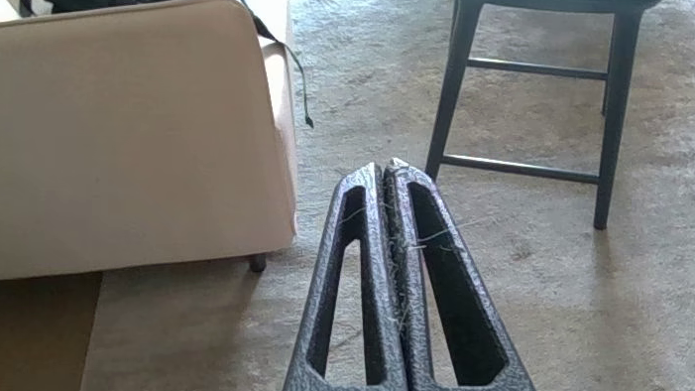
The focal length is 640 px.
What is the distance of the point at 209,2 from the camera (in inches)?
32.32

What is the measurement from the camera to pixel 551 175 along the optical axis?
4.276 ft

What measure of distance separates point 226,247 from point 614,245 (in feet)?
2.593

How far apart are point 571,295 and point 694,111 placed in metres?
0.644

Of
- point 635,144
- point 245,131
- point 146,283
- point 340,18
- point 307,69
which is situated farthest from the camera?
point 340,18

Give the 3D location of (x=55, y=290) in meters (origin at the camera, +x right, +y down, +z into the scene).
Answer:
(-0.629, 0.205, 1.341)

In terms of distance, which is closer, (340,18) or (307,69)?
(307,69)

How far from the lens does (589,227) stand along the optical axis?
1.357 m

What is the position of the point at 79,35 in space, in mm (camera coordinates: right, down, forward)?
(-347, -205, 817)

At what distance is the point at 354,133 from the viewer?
158.5 cm

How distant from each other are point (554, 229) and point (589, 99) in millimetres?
437

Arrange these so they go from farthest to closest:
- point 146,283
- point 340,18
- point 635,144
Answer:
1. point 340,18
2. point 635,144
3. point 146,283

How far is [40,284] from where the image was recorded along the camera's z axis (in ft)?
4.444

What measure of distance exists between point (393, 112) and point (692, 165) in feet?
2.296

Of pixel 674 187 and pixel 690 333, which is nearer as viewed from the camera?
pixel 690 333

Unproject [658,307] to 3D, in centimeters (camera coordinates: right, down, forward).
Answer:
(59.5, 21.6, 122.7)

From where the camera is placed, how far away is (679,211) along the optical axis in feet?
4.495

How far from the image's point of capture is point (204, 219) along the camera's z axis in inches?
43.64

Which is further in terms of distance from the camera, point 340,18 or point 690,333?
point 340,18

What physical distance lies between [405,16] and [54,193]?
1.206 m

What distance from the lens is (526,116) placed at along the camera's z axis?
1.593 m

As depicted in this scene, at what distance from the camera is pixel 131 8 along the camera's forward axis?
0.811 meters

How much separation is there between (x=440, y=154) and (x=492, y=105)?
1.198ft
